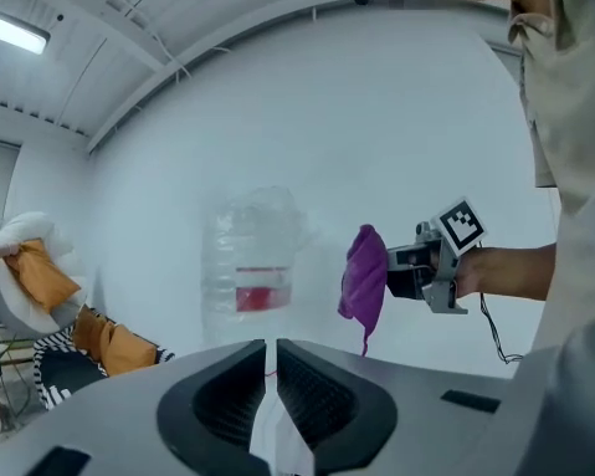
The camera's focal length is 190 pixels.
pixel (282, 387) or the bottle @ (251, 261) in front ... Pixel (282, 387).
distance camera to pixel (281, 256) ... 46.8 cm.
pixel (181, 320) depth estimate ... 82.8 cm.
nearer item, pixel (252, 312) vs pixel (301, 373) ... Pixel (301, 373).
